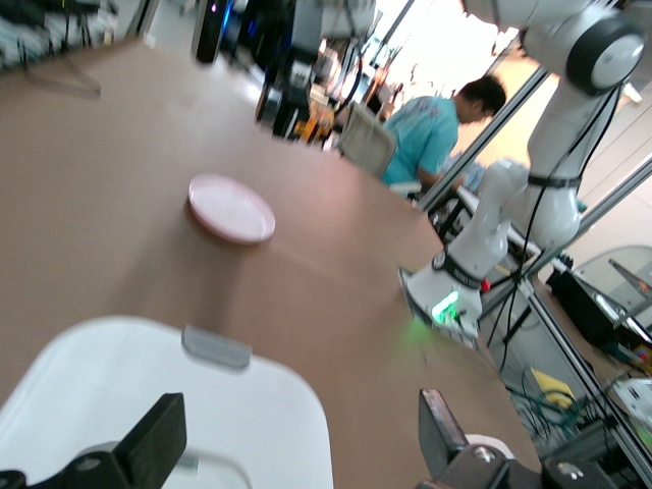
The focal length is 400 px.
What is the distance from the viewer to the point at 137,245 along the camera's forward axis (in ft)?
2.00

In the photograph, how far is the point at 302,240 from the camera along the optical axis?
0.91 meters

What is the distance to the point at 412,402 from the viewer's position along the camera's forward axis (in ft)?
2.33

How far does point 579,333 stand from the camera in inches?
66.31

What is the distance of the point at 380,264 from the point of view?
3.489 feet

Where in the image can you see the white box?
(245, 409)

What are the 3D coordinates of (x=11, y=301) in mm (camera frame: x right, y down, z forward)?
(-358, 59, 441)

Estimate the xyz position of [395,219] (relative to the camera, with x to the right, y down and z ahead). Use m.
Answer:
(0.234, -0.104, 1.394)

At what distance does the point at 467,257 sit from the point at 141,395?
0.82 meters

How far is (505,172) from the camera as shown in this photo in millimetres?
903

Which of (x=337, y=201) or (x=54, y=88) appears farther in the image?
(x=337, y=201)

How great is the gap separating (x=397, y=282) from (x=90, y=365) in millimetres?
842

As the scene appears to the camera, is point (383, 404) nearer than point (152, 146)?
Yes

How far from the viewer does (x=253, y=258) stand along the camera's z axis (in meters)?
0.76

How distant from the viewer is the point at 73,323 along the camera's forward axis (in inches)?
18.25

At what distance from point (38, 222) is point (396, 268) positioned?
2.680ft

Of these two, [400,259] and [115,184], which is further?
[400,259]

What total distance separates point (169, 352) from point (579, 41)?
0.68 m
